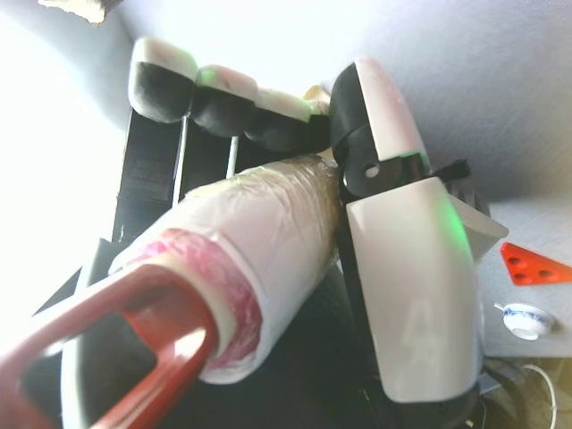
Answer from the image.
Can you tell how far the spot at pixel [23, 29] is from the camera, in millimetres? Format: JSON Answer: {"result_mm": 224}
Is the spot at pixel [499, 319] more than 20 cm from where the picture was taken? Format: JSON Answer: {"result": true}
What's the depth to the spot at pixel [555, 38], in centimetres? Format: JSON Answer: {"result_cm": 10.7}
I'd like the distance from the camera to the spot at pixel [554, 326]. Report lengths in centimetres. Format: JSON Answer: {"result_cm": 26.6}
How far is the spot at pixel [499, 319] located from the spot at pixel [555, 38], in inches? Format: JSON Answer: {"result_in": 12.4}
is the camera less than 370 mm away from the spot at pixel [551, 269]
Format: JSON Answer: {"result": true}
